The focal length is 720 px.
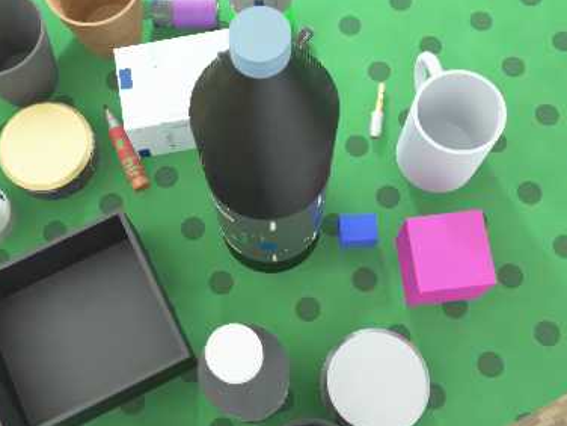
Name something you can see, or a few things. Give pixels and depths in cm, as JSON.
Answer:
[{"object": "battery", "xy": [184, 8], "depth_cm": 67.2}, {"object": "cube", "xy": [444, 257], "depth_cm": 56.8}, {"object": "bin", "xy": [70, 331], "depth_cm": 60.7}]

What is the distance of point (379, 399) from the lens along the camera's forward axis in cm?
55.9

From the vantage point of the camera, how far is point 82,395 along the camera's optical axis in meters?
0.591

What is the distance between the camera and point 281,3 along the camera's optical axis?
0.640 m

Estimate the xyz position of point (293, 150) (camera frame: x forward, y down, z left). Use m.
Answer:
(0.395, -0.034, -0.005)

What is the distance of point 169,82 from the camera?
613 millimetres

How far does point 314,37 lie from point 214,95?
337 millimetres

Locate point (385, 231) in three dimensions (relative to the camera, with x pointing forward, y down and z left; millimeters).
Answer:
(637, 17, -89)

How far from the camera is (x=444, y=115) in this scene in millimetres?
658

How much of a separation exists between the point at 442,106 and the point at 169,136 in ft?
0.792

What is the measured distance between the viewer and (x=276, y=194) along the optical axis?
431 mm

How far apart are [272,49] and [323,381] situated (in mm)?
310

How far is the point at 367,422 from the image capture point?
1.816ft

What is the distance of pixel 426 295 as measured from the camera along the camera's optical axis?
0.576m
